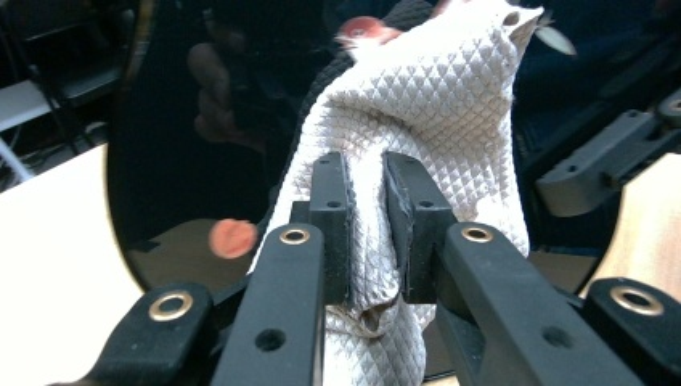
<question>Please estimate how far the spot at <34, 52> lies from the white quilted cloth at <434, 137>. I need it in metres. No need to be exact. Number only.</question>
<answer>1.65</answer>
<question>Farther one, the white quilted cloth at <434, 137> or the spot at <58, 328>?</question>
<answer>spot at <58, 328></answer>
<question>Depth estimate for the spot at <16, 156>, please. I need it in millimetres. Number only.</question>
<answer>1621</answer>
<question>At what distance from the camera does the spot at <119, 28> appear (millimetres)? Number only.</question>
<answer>1596</answer>
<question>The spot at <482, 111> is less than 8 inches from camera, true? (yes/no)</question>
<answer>yes</answer>
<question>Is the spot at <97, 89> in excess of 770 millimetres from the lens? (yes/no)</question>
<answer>yes</answer>
